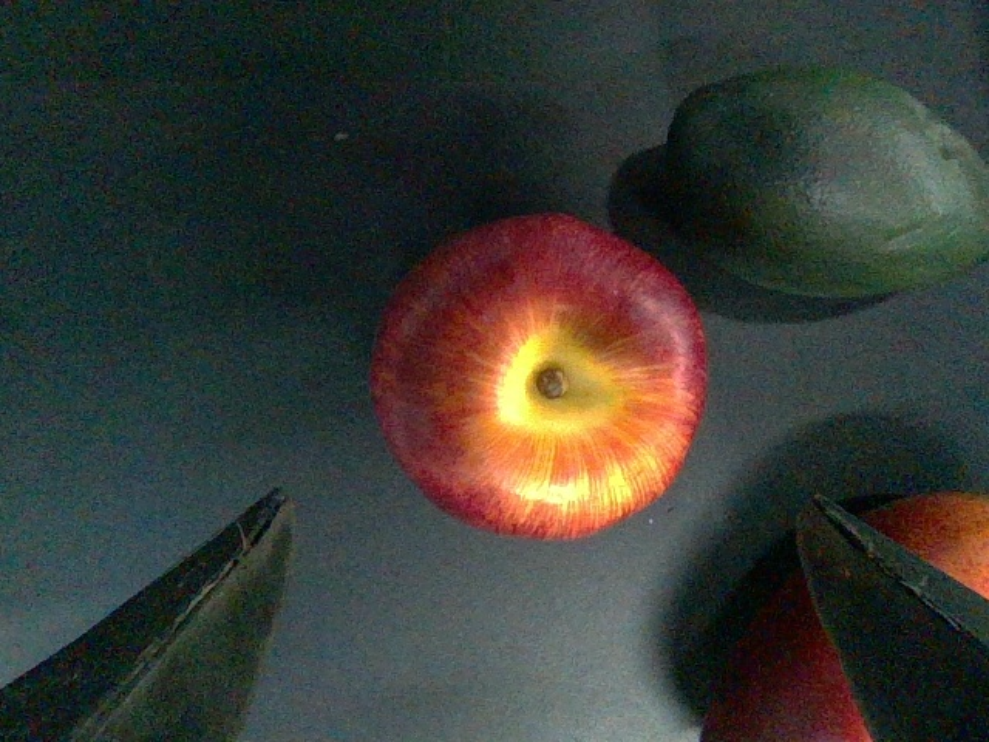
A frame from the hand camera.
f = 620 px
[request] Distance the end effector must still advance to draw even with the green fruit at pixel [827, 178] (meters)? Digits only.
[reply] 0.079
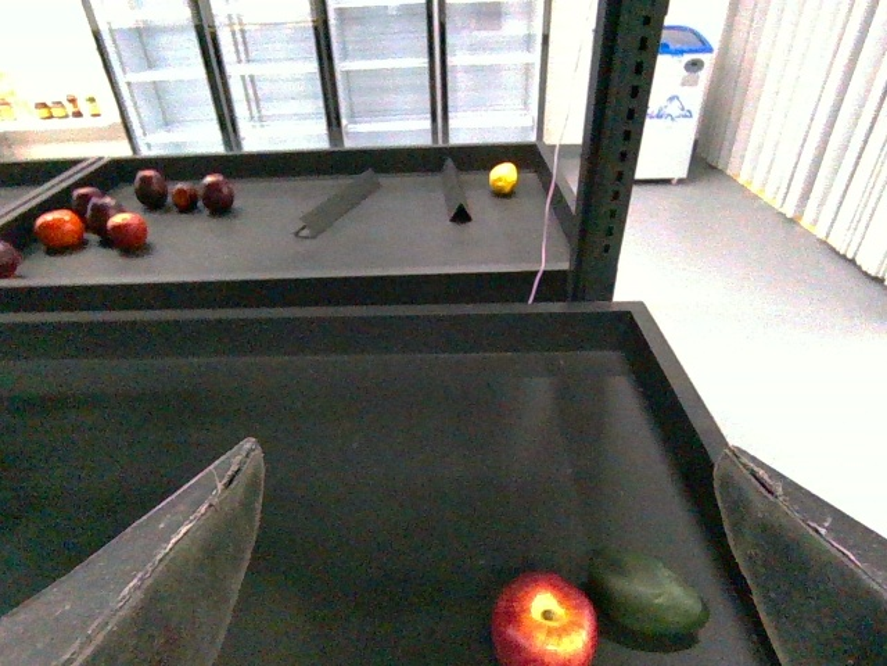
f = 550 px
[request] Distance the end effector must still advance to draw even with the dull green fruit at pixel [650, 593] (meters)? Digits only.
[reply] 0.206
